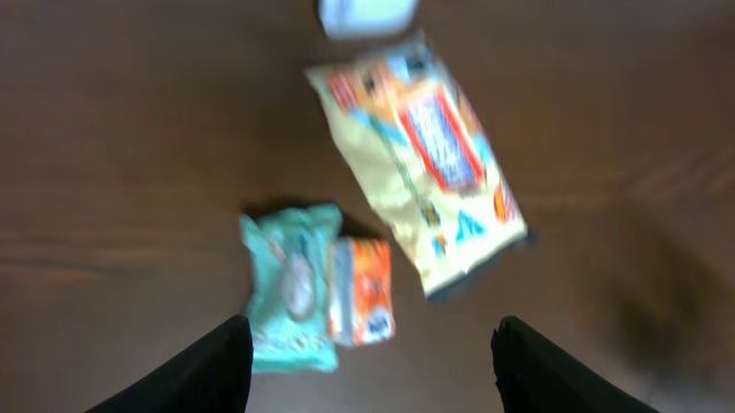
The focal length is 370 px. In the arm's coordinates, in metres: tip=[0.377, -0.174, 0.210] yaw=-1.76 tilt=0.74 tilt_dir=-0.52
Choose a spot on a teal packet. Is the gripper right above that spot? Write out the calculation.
Teal packet: at (289, 239)
Going straight down, the gripper lands at: (297, 311)
Offset right in the image ≈ -0.008 m
Offset up in the image ≈ 0.050 m
Image right, in the arm's axes = (cos(yaw), sin(yaw)) = (cos(-1.76), sin(-1.76)) = (-0.188, -0.982)
Image up, in the arm's axes = (-sin(yaw), cos(yaw)) = (0.982, -0.188)
Move = offset right × image right + offset up × image up = -0.008 × (-0.188, -0.982) + 0.050 × (0.982, -0.188) = (0.051, -0.002) m
Target = tip + move = (0.377, -0.174) + (0.051, -0.002) = (0.428, -0.176) m
Length of the move = √(0.051² + (-0.002)²) = 0.051 m
Lined up (within 0.02 m)? 0.051 ≥ 0.02, so no
